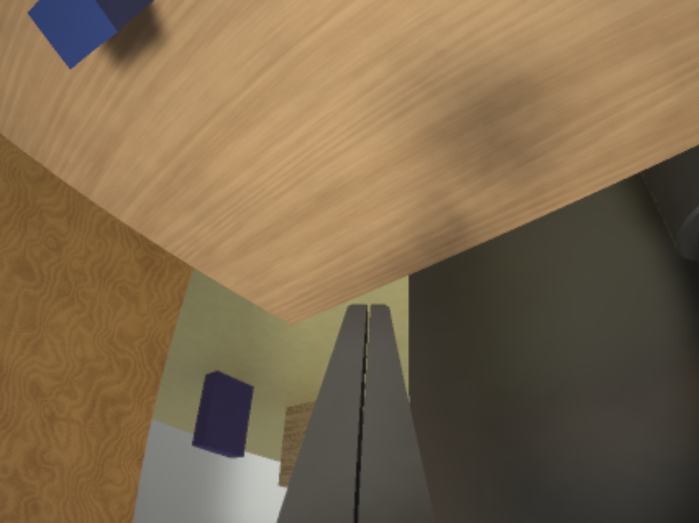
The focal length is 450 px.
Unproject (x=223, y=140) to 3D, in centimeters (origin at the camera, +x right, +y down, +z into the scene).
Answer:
(-8.0, -7.5, 26.7)

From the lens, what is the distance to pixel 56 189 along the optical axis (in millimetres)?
615

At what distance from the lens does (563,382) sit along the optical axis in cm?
42.8

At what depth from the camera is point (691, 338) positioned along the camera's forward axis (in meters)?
0.34

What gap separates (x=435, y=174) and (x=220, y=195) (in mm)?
150

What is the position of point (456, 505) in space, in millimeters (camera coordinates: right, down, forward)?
(113, 276, 440)

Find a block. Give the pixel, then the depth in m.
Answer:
(91, 4), 0.156 m

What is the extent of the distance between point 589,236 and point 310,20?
1.433ft

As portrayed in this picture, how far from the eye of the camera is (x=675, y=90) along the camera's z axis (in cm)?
19.9

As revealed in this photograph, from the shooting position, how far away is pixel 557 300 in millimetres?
483

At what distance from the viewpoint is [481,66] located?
212 mm

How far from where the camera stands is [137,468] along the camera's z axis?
561 millimetres

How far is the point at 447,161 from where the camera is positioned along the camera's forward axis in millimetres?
267

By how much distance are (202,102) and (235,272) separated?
6.75 inches
